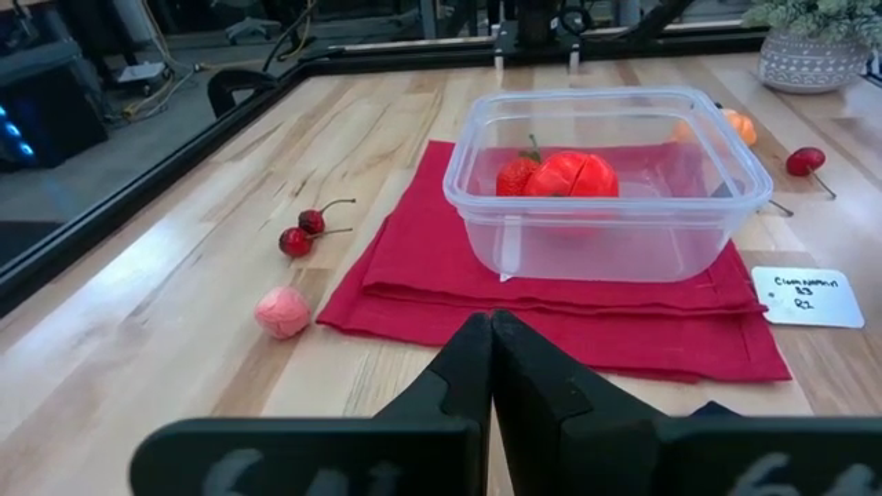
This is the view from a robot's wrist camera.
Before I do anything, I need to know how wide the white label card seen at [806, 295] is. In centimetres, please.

5

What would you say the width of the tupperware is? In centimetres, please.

18

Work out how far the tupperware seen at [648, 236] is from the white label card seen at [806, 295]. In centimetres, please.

10

